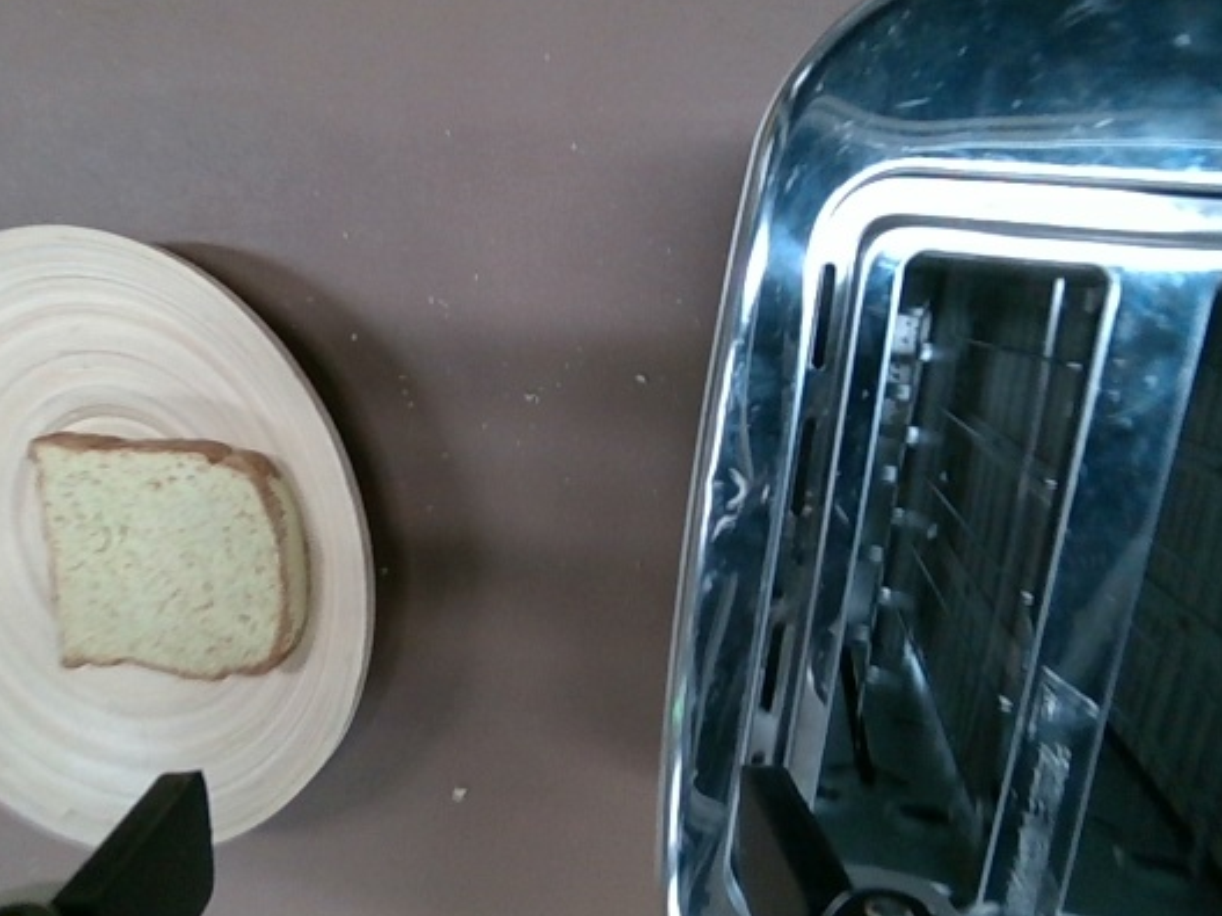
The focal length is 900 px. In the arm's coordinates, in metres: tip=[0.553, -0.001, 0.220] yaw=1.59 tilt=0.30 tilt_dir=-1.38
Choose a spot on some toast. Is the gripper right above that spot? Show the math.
Toast: pixel (161, 553)
Spot straight below the gripper: (660, 510)
Gap right in the image ≈ -0.226 m
Gap up in the image ≈ -0.025 m
Image right, in the arm's axes = (cos(yaw), sin(yaw)) = (cos(1.59), sin(1.59)) = (-0.019, 1.000)
Image up, in the arm's axes = (-sin(yaw), cos(yaw)) = (-1.000, -0.019)
Move = gap right × image right + gap up × image up = -0.226 × (-0.019, 1.000) + (-0.025) × (-1.000, -0.019) = (0.029, -0.226) m
Target = tip + move = (0.553, -0.001) + (0.029, -0.226) = (0.582, -0.227) m
Length of the move = √(0.029² + (-0.226)²) = 0.228 m
Lined up (within 0.02 m)? 0.228 ≥ 0.02, so no
